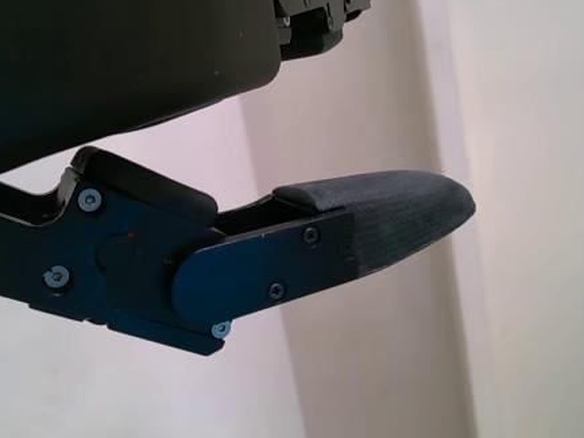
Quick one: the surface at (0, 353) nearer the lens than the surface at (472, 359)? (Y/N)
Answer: Y
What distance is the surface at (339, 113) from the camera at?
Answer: Approx. 22.6in
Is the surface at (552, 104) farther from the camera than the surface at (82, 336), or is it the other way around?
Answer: The surface at (552, 104)
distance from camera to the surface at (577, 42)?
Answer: Approx. 22.5in
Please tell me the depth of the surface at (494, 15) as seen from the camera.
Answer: Approx. 22.6in
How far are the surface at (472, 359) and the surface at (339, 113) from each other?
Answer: Approx. 12.3in
